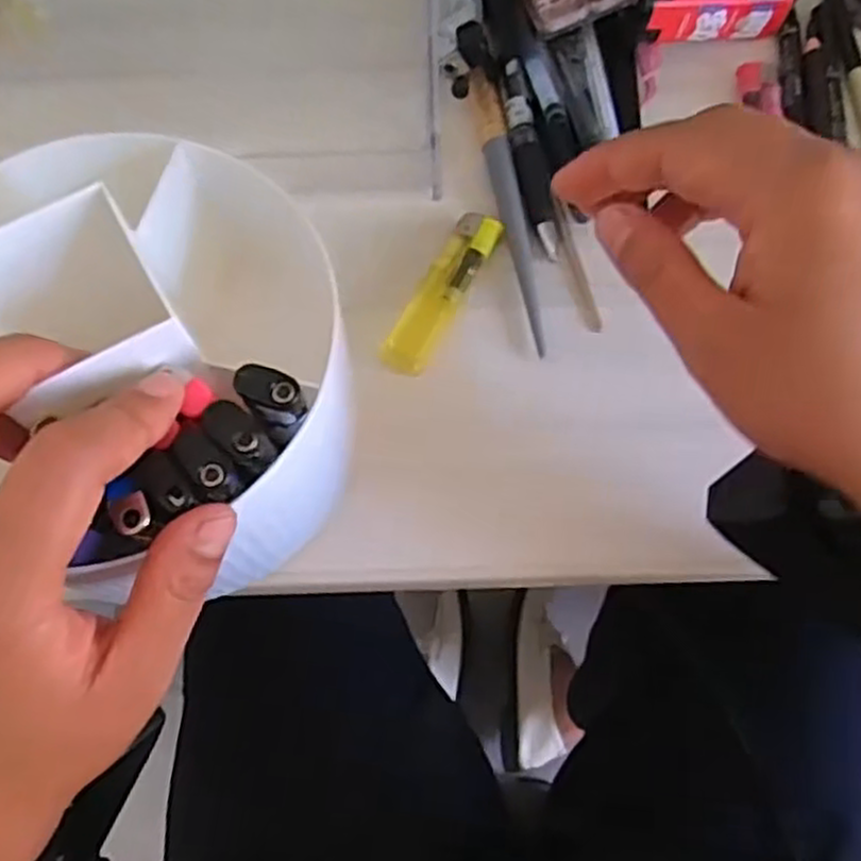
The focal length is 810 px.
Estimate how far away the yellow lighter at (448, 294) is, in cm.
33.8
